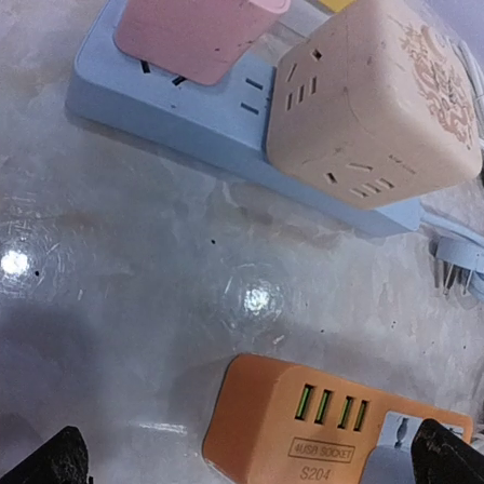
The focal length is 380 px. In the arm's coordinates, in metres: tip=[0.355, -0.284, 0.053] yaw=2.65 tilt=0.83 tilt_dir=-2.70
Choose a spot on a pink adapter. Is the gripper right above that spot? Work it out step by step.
Pink adapter: at (193, 38)
Going straight down, the gripper lands at: (181, 417)
Error right in the image ≈ -0.019 m, after correcting for the viewing angle (in raw pixels, the point is right of the landing spot)
Error up in the image ≈ 0.117 m
Image right, in the arm's axes = (cos(yaw), sin(yaw)) = (cos(2.65), sin(2.65)) = (-0.882, 0.472)
Image up, in the arm's axes = (-sin(yaw), cos(yaw)) = (-0.472, -0.882)
Move = error right * image right + error up * image up = -0.019 * (-0.882, 0.472) + 0.117 * (-0.472, -0.882) = (-0.038, -0.112) m
New position = tip + move = (0.355, -0.284) + (-0.038, -0.112) = (0.317, -0.396) m
Length of the move = sqrt((-0.038)^2 + (-0.112)^2) = 0.118 m
Lined up (within 0.02 m)? 0.118 >= 0.02, so no
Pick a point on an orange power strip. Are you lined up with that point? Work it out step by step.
Orange power strip: at (294, 432)
Going straight down, the gripper lands at: (181, 417)
Error right in the image ≈ 0.027 m
Error up in the image ≈ -0.004 m
Image right, in the arm's axes = (cos(yaw), sin(yaw)) = (cos(2.65), sin(2.65)) = (-0.882, 0.472)
Image up, in the arm's axes = (-sin(yaw), cos(yaw)) = (-0.472, -0.882)
Move = error right * image right + error up * image up = 0.027 * (-0.882, 0.472) + (-0.004) * (-0.472, -0.882) = (-0.022, 0.016) m
New position = tip + move = (0.355, -0.284) + (-0.022, 0.016) = (0.333, -0.268) m
Length of the move = sqrt((-0.022)^2 + 0.016^2) = 0.027 m
Lined up (within 0.02 m)? 0.027 >= 0.02, so no
